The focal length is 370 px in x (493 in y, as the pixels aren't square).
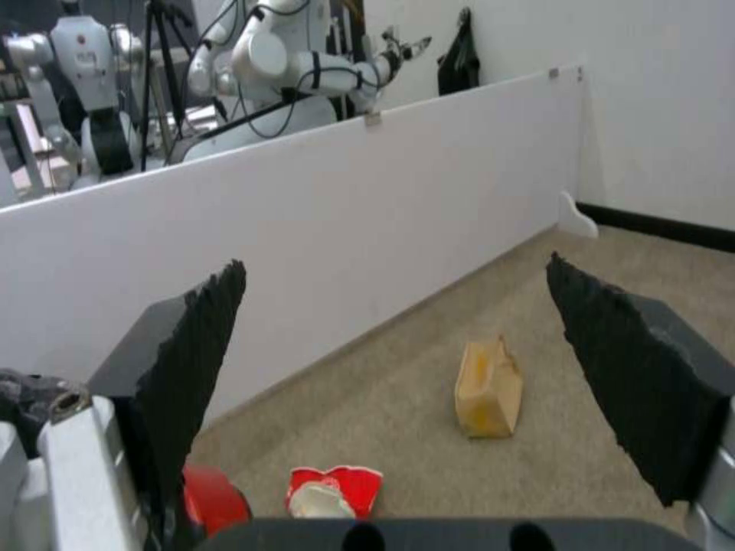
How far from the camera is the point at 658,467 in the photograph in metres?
0.082

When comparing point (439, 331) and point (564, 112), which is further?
point (564, 112)

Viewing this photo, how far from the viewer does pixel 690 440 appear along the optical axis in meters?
0.074

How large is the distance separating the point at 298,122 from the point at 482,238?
623mm

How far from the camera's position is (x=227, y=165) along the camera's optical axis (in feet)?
2.263

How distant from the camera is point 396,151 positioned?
89.0cm

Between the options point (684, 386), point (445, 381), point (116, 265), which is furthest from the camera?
point (445, 381)

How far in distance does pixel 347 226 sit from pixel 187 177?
0.341 m

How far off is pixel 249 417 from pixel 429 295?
20.63 inches

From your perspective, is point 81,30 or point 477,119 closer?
point 477,119

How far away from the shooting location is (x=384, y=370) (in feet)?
2.790

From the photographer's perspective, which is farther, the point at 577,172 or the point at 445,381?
the point at 577,172

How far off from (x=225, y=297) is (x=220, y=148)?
1.033m

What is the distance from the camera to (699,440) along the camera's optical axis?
0.072 meters

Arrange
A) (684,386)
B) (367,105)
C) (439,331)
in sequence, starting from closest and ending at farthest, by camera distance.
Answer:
(684,386), (439,331), (367,105)

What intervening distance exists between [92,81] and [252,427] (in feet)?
7.592

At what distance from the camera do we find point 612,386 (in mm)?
95

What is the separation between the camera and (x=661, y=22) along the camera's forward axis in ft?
3.470

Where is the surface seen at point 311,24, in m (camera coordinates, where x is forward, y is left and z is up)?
(1.114, 0.173, 0.566)

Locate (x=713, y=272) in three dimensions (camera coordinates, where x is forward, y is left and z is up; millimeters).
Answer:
(976, -908, 5)

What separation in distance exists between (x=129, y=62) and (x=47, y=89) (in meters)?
0.417

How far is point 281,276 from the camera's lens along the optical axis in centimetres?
78.8

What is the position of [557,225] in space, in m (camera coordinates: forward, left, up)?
(1.310, -0.667, 0.131)
